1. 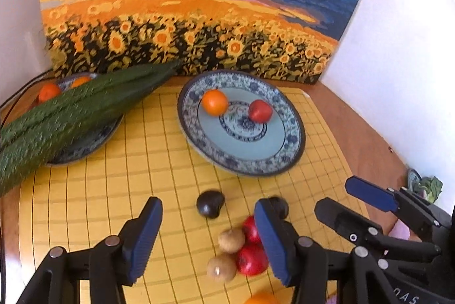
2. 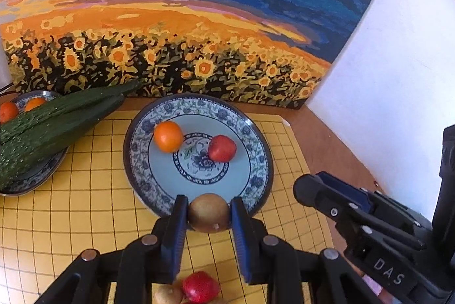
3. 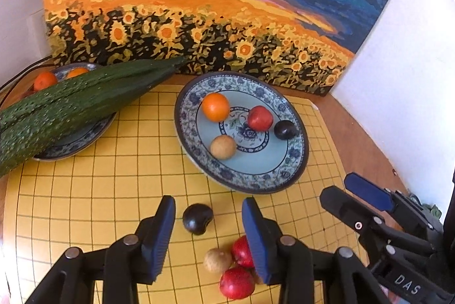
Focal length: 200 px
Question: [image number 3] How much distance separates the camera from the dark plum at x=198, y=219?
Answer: About 0.163 meters.

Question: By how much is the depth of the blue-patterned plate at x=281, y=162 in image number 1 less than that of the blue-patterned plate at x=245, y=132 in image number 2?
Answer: 0.037 meters.

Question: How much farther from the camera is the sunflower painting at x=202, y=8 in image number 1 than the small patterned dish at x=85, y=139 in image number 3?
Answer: 0.031 meters.

